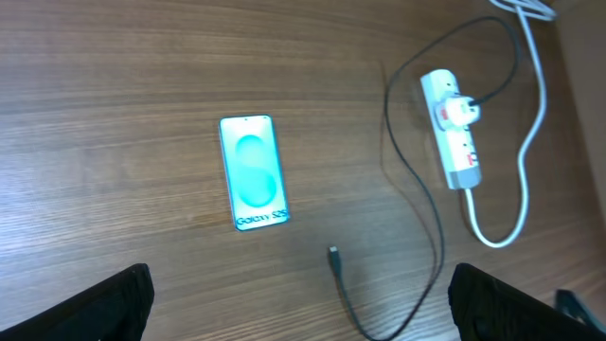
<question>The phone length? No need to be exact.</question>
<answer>14 centimeters</answer>
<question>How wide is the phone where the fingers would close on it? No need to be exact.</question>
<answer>7 centimeters</answer>
